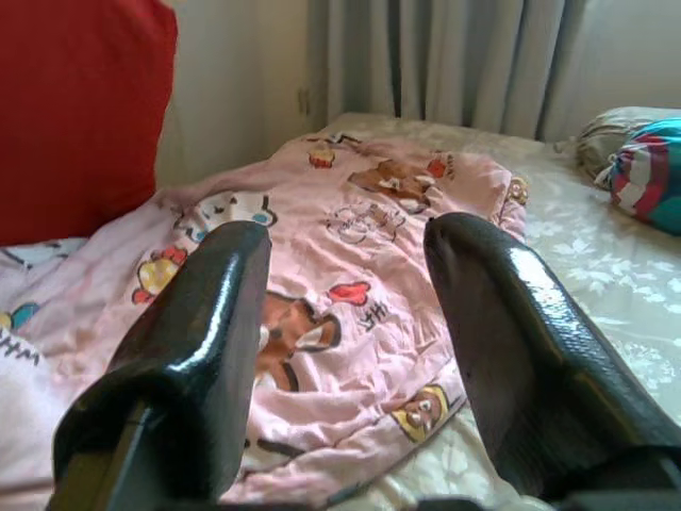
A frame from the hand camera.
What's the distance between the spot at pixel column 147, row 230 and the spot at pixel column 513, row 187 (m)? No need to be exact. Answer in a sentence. distance from the spot at pixel column 147, row 230 to the spot at pixel column 513, row 187 is roughly 0.70 m
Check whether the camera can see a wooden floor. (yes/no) no
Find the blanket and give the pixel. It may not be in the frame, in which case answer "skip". column 351, row 267
